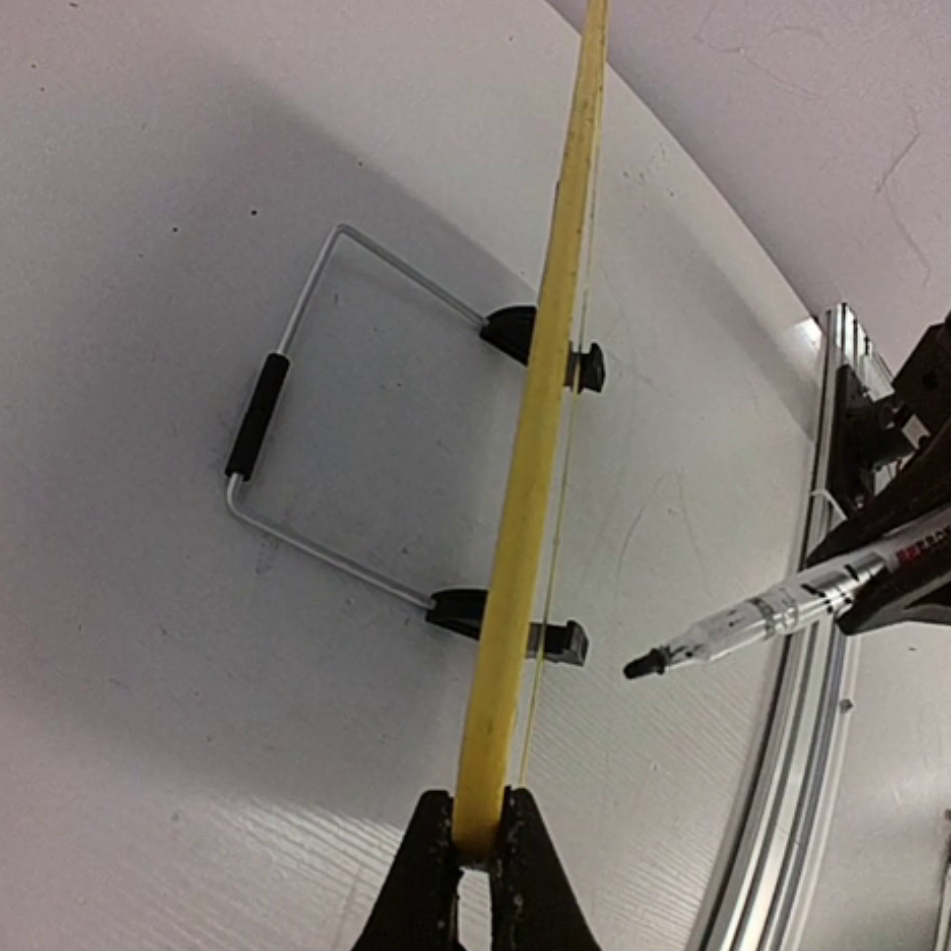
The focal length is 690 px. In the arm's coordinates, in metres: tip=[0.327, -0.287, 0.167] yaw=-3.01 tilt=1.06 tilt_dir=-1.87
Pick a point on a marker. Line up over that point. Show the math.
Marker: at (821, 590)
Spot straight below the gripper: (209, 782)
Offset right in the picture ~ 0.058 m
Offset up in the picture ~ 0.036 m
Picture right, in the arm's axes = (cos(yaw), sin(yaw)) = (cos(-3.01), sin(-3.01)) = (-0.991, -0.131)
Picture up, in the arm's axes = (-sin(yaw), cos(yaw)) = (0.131, -0.991)
Move = offset right * picture right + offset up * picture up = 0.058 * (-0.991, -0.131) + 0.036 * (0.131, -0.991) = (-0.053, -0.043) m
Target = tip + move = (0.327, -0.287) + (-0.053, -0.043) = (0.274, -0.330) m
Distance to move = sqrt((-0.053)**2 + (-0.043)**2) = 0.068 m
Already lined up (within 0.02 m)? 0.068 >= 0.02, so no
